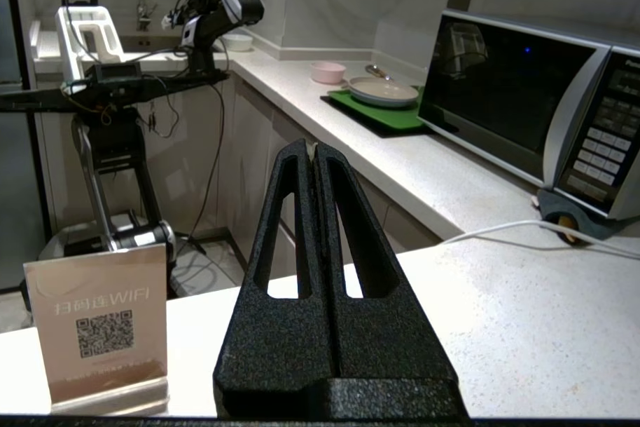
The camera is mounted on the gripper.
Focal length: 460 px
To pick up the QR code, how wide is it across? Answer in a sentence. I'd say 4.4 cm.
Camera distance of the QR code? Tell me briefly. Close to 37.6 cm.
